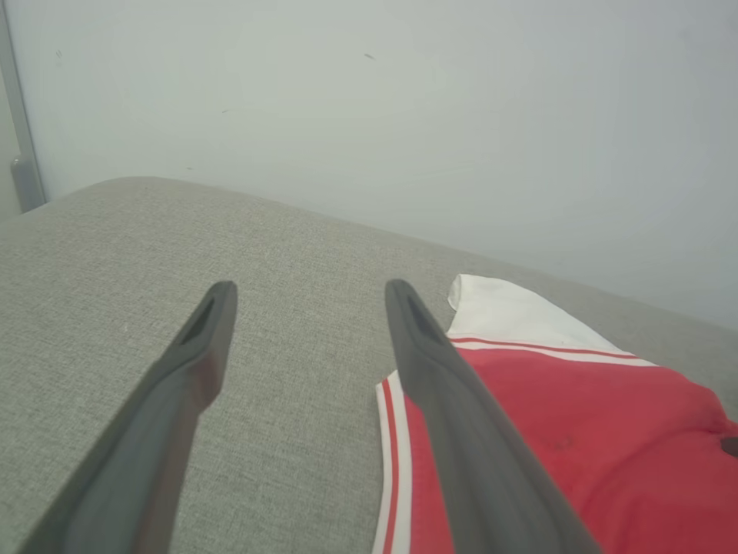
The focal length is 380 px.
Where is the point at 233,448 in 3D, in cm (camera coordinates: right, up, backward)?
(-6.9, -8.7, -18.4)

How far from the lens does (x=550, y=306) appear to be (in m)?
0.305

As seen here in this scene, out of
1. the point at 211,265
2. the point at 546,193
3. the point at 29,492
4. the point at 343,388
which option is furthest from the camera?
the point at 546,193

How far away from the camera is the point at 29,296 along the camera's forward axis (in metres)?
0.227

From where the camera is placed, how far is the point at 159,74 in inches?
21.23

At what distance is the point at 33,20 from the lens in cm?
50.9

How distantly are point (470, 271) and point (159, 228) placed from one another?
30.8 centimetres

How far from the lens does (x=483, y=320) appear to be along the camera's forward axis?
285 millimetres

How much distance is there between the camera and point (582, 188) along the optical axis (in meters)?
0.569

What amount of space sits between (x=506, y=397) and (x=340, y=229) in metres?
0.244

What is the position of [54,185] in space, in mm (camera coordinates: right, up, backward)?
(-641, 186, -674)

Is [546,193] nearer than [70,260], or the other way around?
[70,260]

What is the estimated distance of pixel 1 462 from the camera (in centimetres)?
15.0

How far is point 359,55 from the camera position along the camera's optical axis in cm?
50.4

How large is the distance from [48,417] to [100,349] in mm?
46

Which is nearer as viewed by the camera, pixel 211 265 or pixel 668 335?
pixel 211 265

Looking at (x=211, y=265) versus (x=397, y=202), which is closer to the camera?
(x=211, y=265)

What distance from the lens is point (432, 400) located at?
75 millimetres

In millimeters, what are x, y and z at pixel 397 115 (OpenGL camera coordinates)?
(41, 234, -540)

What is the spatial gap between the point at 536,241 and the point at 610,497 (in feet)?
1.551

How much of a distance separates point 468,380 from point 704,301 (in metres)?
0.769

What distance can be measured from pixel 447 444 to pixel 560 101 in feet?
1.867

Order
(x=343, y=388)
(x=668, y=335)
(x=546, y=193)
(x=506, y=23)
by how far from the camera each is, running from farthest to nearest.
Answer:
1. (x=546, y=193)
2. (x=506, y=23)
3. (x=668, y=335)
4. (x=343, y=388)
